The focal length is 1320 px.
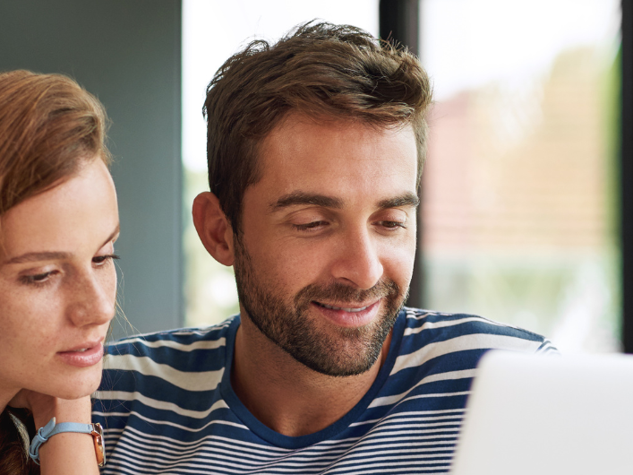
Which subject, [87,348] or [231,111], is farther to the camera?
[231,111]

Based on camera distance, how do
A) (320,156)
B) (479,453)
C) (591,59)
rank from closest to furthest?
(479,453) < (320,156) < (591,59)

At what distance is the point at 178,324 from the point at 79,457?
2.35 metres

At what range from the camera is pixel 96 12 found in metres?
3.83

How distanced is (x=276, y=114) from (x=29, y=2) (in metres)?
2.37

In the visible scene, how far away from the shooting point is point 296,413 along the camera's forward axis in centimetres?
163

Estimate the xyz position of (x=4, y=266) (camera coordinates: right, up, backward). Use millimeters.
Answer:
(-308, -28, -1286)

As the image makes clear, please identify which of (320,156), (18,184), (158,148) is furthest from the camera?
(158,148)

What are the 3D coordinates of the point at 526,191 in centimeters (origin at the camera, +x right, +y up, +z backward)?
(51, 11, -324)

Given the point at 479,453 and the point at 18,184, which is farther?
the point at 18,184

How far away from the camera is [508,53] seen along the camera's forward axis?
3335 mm

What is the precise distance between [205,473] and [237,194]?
37 centimetres

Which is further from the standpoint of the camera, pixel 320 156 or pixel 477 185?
pixel 477 185

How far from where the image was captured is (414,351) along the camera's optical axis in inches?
65.3

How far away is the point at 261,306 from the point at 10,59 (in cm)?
239

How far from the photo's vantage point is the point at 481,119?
11.3 feet

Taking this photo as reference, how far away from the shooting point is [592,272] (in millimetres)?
2989

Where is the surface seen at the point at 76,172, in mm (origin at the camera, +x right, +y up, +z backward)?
(-243, 66, -1329)

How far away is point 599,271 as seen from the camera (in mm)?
2954

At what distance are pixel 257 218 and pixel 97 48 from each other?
7.48ft

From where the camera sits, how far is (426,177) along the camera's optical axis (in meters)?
3.76

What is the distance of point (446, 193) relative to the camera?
368 centimetres

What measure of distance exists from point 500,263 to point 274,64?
178 cm
